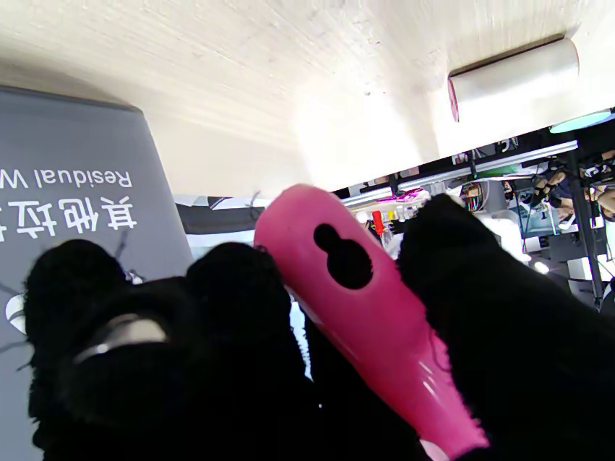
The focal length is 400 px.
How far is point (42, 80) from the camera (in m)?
0.22
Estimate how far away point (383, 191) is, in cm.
103.8
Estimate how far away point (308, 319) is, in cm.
10.7
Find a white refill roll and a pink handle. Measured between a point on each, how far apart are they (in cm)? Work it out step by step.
White refill roll: pixel (535, 74), depth: about 36.3 cm
Pink handle: pixel (371, 320), depth: about 10.1 cm
Difference in the image plane: about 27.1 cm
Depth difference = 36.3 - 10.1 = 26.2 cm
Total distance = sqrt(difference in the image plane^2 + depth difference^2) = sqrt(27.1^2 + 26.2^2) = 37.7 cm
